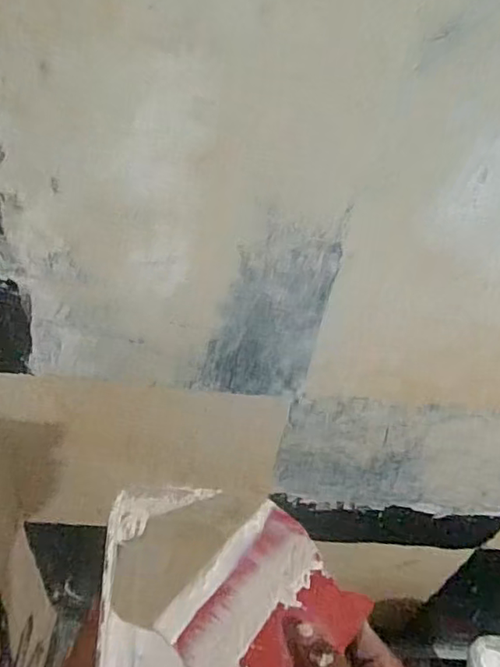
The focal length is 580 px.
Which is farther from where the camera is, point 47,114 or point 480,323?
point 480,323

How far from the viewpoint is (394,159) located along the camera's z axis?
499 millimetres

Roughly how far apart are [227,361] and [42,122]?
0.327 metres

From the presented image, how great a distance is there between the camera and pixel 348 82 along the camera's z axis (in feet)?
1.501

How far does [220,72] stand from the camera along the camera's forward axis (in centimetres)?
44.8

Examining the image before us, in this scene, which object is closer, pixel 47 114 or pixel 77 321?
pixel 47 114

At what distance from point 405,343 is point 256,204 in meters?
0.247

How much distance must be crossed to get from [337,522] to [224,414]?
1.122ft

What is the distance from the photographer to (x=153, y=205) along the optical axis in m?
0.534

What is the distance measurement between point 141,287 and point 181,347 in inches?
3.86

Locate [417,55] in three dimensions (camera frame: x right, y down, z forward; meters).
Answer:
(0.125, -0.209, 0.443)

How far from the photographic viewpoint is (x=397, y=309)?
622 millimetres

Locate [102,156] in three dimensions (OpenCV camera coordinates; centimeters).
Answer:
(-12.9, -15.4, 49.8)

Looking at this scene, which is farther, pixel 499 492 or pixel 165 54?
pixel 499 492

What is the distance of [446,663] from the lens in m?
0.983

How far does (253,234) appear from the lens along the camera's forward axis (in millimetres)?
557

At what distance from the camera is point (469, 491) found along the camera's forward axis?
0.892 metres

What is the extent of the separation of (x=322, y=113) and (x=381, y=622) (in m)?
1.000

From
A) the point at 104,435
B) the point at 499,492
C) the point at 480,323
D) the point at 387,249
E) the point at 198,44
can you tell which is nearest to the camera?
the point at 198,44

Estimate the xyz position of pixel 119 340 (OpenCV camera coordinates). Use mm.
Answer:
(-150, 8, 657)

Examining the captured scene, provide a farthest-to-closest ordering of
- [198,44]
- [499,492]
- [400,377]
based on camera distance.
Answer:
[499,492] → [400,377] → [198,44]

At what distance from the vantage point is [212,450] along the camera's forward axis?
2.730ft

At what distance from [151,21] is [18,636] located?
37.03 inches
